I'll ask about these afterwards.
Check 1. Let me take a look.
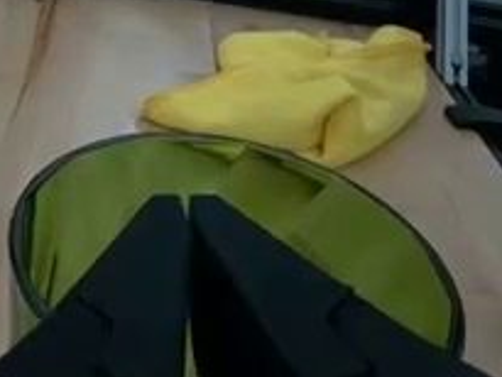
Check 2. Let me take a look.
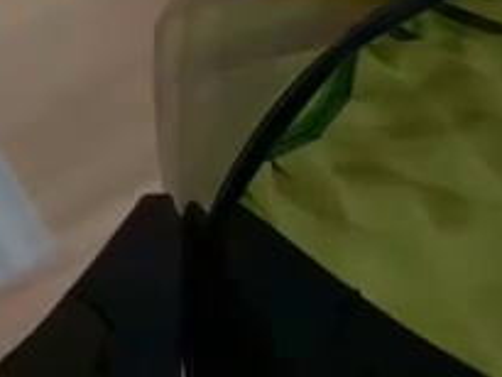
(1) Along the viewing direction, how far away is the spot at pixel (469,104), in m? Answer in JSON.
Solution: {"value_m": 0.151}
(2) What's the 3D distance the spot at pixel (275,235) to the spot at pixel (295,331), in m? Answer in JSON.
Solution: {"value_m": 0.023}
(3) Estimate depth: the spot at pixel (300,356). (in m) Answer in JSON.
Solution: {"value_m": 0.067}
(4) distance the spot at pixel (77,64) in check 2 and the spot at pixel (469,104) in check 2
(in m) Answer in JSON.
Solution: {"value_m": 0.176}
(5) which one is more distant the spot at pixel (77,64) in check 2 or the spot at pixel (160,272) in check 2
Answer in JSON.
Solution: {"value": "spot at pixel (77,64) in check 2"}
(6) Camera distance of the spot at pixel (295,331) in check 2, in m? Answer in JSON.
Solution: {"value_m": 0.070}
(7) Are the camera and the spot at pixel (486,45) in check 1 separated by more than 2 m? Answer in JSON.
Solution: {"value": false}
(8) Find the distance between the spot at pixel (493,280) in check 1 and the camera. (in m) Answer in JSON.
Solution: {"value_m": 0.470}
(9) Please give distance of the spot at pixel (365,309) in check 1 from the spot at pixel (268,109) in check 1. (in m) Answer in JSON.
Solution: {"value_m": 0.444}
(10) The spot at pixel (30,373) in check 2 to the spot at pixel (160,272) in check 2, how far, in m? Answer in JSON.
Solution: {"value_m": 0.022}
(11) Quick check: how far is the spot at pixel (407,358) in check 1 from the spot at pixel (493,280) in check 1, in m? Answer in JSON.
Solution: {"value_m": 0.422}
